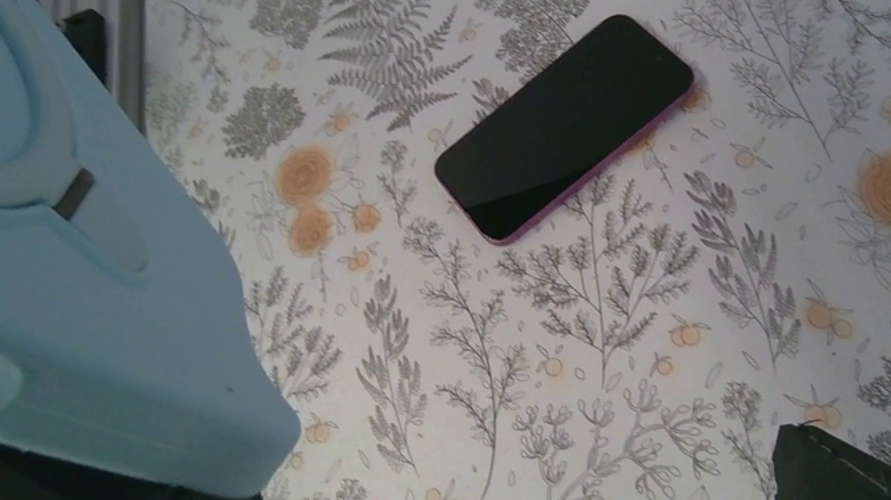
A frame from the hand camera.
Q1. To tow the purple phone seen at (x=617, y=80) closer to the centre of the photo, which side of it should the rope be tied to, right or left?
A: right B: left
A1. B

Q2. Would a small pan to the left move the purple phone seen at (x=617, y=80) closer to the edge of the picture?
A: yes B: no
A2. A

